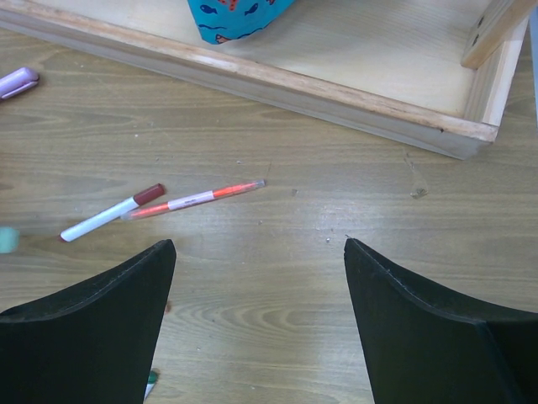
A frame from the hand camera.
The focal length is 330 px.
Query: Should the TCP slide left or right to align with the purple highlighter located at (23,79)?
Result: left
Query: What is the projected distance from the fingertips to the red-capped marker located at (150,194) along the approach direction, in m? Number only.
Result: 0.152
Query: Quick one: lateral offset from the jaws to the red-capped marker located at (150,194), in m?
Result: left 0.121
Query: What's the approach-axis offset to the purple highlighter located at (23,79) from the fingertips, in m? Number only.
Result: 0.266
